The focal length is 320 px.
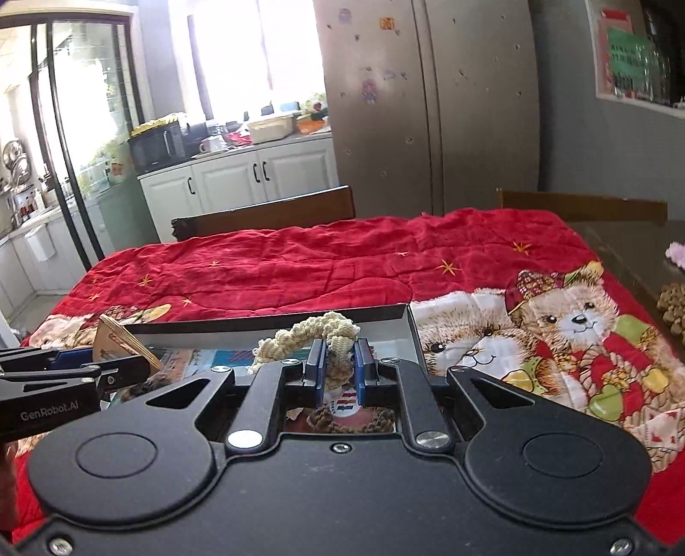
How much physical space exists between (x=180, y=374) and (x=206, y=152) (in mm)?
1841

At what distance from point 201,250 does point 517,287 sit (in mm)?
498

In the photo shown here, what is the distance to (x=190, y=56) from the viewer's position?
1.736 m

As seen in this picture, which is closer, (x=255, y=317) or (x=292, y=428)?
(x=292, y=428)

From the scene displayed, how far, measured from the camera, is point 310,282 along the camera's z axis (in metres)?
0.398

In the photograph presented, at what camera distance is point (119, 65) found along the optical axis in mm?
1516

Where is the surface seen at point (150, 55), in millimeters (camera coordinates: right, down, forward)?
(-1414, -1591, 1648)

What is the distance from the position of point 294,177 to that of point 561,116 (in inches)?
53.81

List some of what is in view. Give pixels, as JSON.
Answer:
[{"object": "brown ring", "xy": [343, 417]}, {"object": "cream braided rope ring", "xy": [317, 332]}]

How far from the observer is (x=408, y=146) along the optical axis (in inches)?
47.55

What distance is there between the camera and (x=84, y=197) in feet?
4.727

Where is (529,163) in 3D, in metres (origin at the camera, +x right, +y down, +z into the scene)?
(0.825, -0.467, 1.164)

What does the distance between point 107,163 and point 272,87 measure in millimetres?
1238

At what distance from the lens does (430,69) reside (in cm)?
103.5

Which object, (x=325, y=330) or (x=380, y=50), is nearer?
(x=325, y=330)

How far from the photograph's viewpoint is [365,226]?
51.2 centimetres

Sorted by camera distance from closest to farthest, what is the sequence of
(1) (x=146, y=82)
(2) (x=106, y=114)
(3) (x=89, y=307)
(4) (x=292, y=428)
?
(4) (x=292, y=428) < (3) (x=89, y=307) < (2) (x=106, y=114) < (1) (x=146, y=82)

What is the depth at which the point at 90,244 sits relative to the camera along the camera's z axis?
148.6 centimetres
